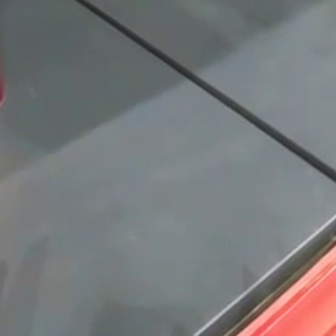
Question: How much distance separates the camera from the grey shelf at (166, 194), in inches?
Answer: 8.7 inches

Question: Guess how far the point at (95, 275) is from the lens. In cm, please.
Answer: 19.3 centimeters

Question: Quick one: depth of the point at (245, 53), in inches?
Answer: 11.4 inches

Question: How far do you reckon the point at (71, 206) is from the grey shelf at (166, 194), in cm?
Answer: 3.8 centimeters

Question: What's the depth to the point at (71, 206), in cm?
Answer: 21.5 centimeters

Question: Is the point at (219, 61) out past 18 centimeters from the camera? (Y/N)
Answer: Y

